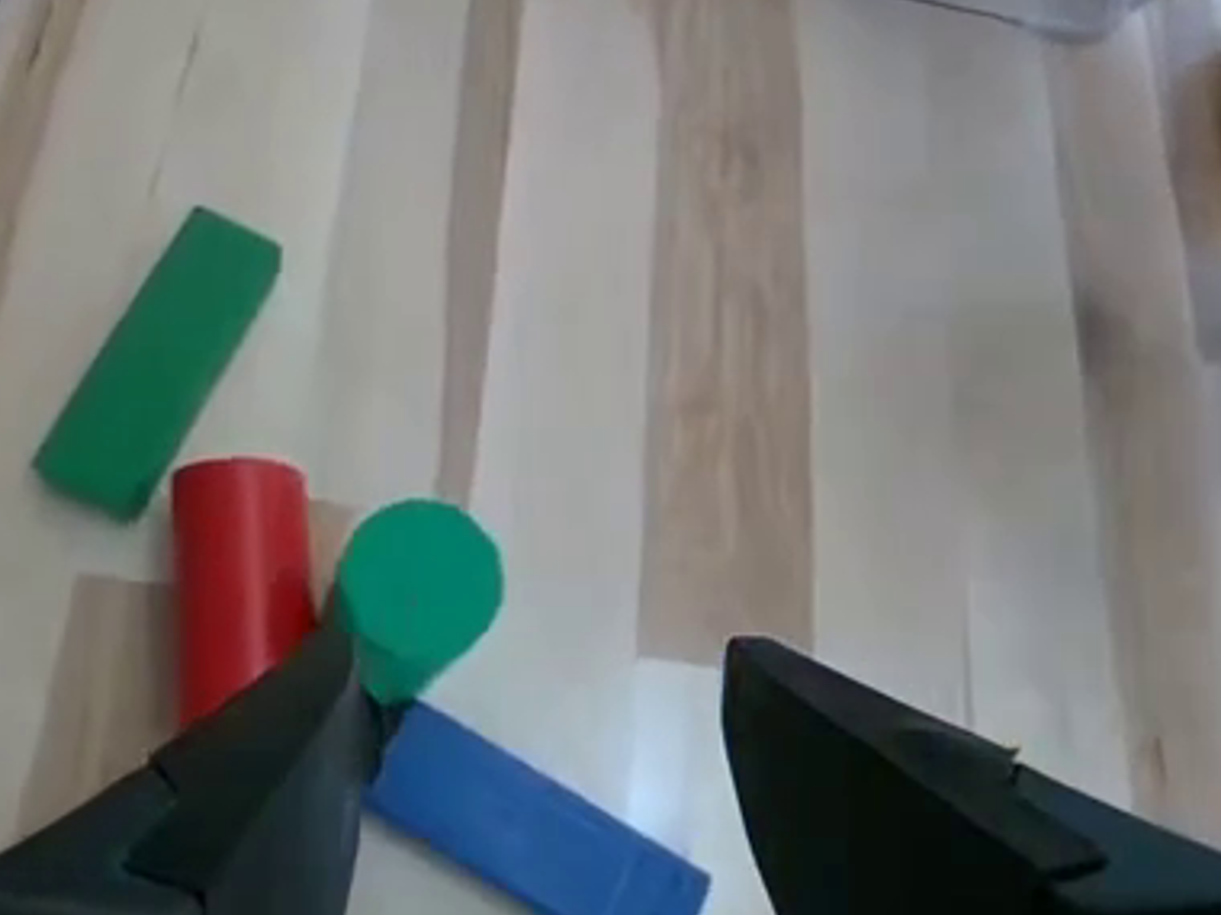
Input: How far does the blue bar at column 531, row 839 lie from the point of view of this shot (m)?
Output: 0.217 m
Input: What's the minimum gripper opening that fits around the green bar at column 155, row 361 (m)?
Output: 0.026 m
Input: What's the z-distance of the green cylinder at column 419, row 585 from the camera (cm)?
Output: 18.4 cm
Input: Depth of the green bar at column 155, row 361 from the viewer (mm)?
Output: 237 mm
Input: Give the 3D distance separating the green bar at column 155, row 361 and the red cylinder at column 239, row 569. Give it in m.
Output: 0.057 m
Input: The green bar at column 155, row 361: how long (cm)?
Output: 7.6 cm
